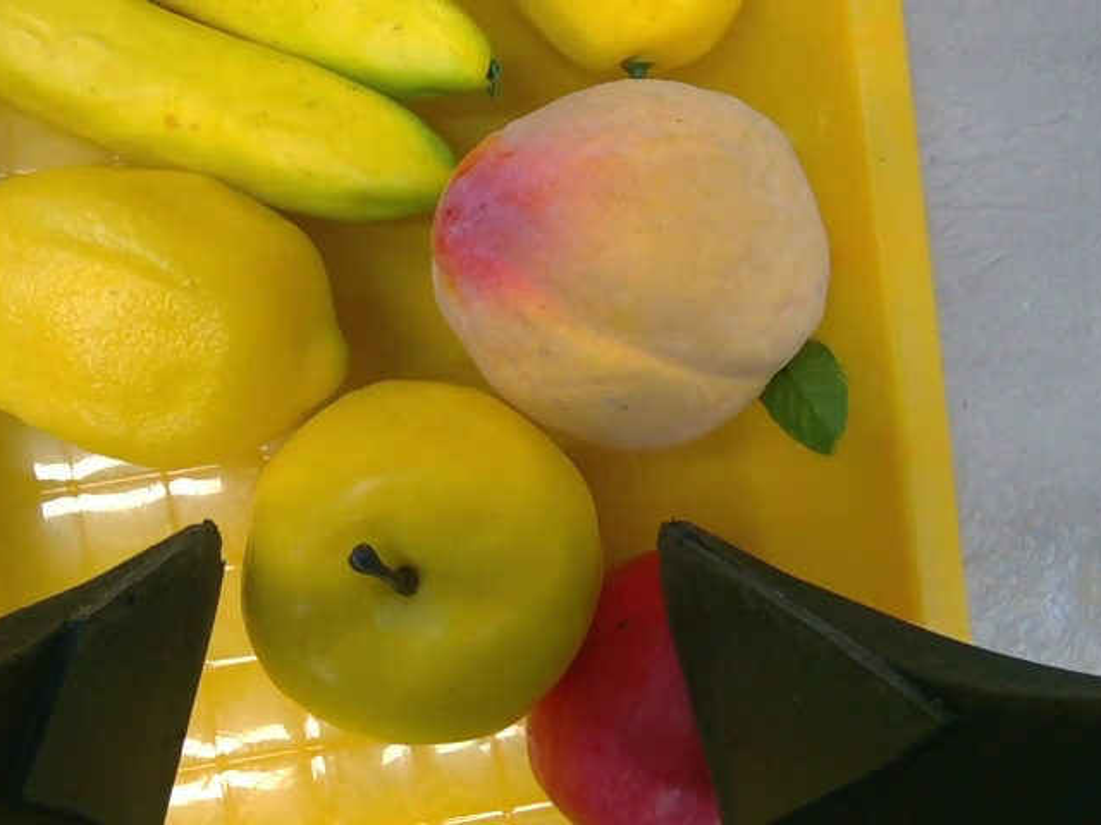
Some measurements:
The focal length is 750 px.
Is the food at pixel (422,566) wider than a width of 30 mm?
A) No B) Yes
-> B) Yes
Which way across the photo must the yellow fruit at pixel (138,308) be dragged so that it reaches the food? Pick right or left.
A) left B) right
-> B) right
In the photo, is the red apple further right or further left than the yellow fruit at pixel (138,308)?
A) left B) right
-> B) right
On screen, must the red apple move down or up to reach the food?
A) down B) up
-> B) up
